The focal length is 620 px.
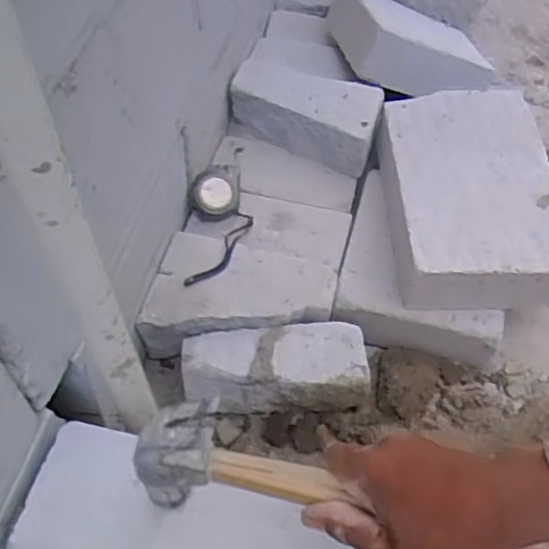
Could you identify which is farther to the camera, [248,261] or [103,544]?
[248,261]

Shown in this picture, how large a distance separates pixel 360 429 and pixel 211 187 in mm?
337

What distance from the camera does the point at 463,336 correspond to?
71.3cm

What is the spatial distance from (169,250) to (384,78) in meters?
0.394

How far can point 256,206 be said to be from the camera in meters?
0.814

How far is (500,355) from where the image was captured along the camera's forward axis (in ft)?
2.538

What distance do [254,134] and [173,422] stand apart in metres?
0.610

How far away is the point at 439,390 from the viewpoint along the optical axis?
2.398ft

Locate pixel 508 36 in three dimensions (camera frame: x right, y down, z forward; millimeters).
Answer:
(463, -473, 1197)

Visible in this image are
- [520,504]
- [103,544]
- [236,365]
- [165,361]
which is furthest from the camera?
[165,361]

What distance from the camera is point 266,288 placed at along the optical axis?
0.705 metres

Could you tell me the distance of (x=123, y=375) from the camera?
1.612ft

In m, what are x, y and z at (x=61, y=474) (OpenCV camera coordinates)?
(-0.158, 0.148, 0.479)

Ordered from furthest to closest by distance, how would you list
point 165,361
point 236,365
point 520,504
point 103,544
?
point 165,361, point 236,365, point 103,544, point 520,504

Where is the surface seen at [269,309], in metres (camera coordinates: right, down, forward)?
(-0.005, 0.038, 0.695)

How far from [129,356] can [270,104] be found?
0.473 meters

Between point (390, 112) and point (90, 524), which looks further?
point (390, 112)

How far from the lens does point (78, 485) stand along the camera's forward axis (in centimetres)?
47.2

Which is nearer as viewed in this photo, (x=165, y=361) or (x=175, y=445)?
(x=175, y=445)

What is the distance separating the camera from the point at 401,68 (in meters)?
0.850

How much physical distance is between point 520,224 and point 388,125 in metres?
0.214

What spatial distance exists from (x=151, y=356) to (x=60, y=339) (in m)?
0.279

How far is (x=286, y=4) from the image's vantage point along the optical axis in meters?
1.069
